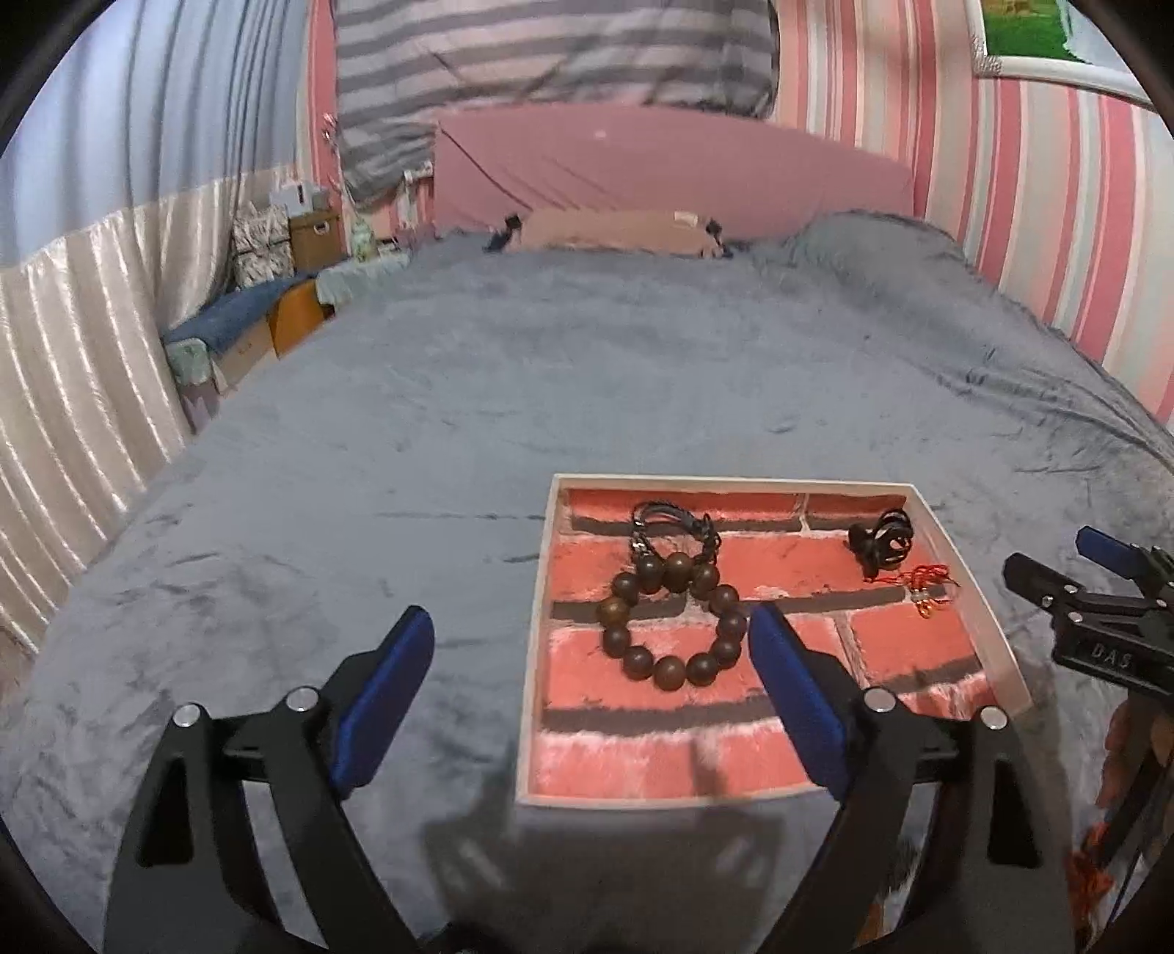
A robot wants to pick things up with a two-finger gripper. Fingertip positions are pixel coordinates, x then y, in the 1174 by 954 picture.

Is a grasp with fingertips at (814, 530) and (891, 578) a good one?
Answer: No

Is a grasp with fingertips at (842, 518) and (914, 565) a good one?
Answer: Yes

